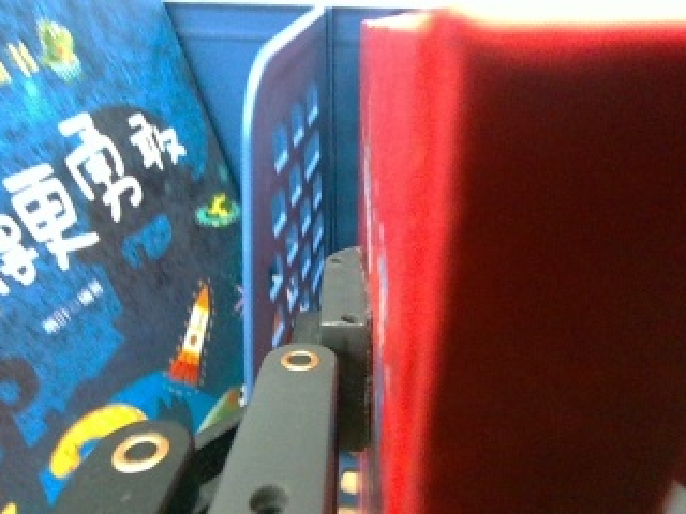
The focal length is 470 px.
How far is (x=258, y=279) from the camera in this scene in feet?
0.429

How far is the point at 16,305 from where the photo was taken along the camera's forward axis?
0.132m

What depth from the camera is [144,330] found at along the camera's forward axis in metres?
0.173

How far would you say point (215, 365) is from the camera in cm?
21.0

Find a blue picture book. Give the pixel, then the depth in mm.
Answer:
(33, 258), 136 mm

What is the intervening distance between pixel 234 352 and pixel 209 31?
0.460 ft

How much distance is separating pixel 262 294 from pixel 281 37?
72 mm

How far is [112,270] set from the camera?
0.160 m

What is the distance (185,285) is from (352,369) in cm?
12.1

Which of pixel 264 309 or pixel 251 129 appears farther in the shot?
pixel 264 309

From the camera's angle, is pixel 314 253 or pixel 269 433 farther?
pixel 314 253

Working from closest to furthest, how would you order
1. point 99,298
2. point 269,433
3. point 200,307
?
1. point 269,433
2. point 99,298
3. point 200,307

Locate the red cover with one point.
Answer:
(582, 266)

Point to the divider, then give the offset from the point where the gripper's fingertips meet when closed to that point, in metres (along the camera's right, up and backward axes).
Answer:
[286,215], offset (-0.028, 0.020, -0.038)

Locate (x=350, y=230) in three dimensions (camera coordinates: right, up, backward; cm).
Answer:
(0.4, 1.3, -22.0)

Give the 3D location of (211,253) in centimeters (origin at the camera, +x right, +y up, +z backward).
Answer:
(-5.8, 0.1, -20.5)

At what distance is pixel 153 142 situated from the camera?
17.5cm

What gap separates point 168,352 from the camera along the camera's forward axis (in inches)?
7.25

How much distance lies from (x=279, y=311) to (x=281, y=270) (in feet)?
0.046

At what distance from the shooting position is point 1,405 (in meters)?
0.129
